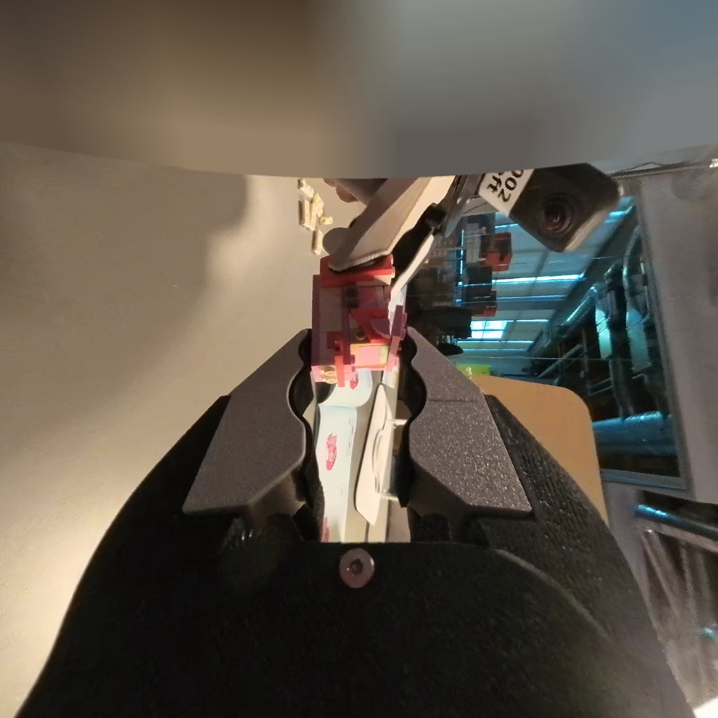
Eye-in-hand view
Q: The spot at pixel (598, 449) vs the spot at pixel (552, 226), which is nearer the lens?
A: The spot at pixel (552, 226).
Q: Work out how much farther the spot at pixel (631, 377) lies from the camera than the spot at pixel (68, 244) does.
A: Approx. 363.3cm.
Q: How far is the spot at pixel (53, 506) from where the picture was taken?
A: Approx. 11.7cm.
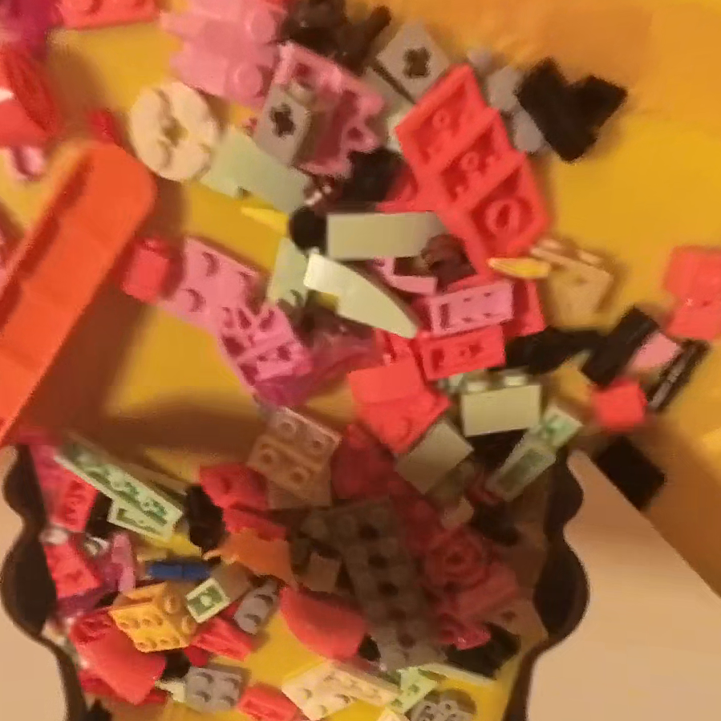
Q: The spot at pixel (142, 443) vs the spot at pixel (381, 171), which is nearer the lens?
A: The spot at pixel (381, 171).
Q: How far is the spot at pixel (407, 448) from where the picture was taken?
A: Approx. 14.8cm.
